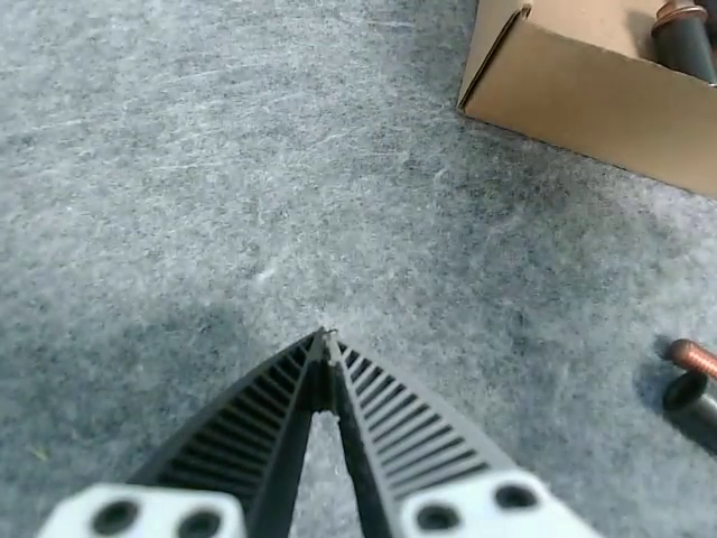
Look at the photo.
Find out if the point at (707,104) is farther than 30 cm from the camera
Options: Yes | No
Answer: No
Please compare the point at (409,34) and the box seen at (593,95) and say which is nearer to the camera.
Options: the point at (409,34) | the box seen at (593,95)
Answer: the box seen at (593,95)
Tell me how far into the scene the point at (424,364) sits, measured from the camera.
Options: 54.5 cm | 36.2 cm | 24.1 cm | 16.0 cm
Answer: 16.0 cm
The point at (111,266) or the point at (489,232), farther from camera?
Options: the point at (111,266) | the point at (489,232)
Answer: the point at (489,232)
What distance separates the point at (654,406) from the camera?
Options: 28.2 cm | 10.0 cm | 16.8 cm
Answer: 16.8 cm
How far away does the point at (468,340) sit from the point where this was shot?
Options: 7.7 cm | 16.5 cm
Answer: 16.5 cm
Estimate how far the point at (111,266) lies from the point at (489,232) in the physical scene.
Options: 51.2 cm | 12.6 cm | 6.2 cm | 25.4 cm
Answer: 12.6 cm
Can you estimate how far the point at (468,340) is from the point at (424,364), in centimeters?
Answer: 1.8 cm
